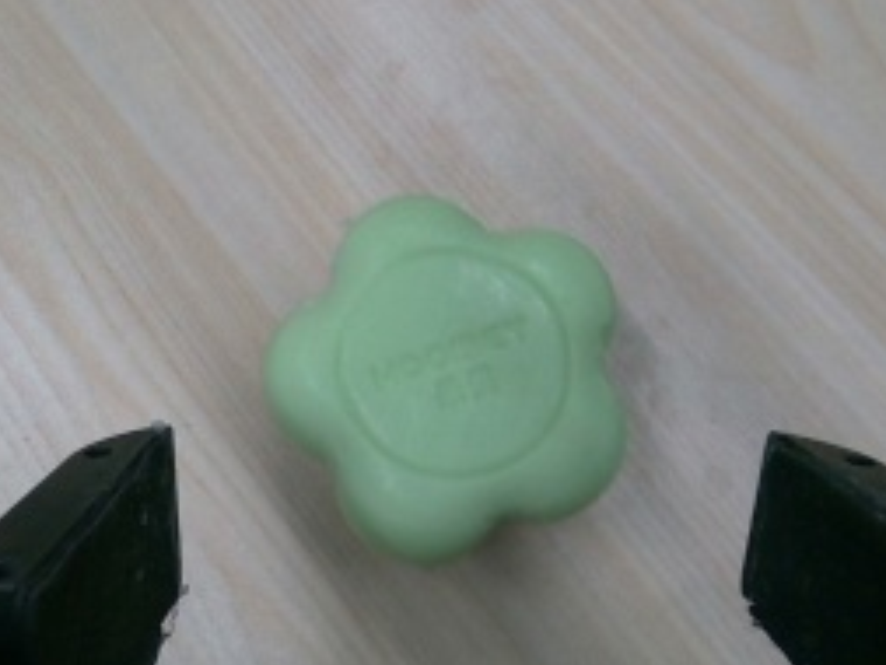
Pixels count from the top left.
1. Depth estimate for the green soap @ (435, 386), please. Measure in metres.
Roughly 0.125 metres.
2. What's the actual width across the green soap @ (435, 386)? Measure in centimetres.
Roughly 5.6 centimetres.
